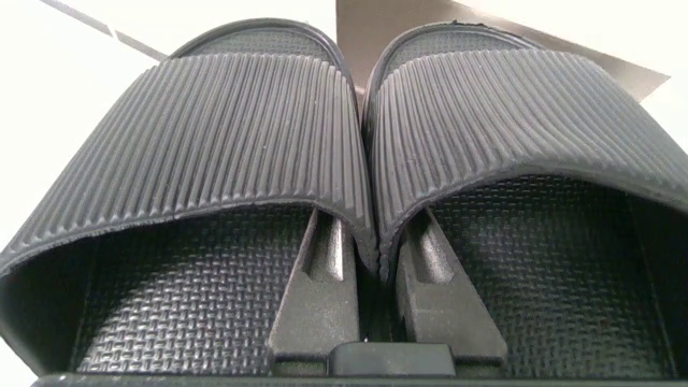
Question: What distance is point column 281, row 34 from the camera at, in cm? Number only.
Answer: 12.9

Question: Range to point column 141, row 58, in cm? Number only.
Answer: 112.5

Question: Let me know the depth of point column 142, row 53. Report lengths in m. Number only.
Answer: 1.105

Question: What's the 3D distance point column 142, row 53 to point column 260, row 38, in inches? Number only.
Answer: 47.7

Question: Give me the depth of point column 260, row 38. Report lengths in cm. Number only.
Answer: 12.7

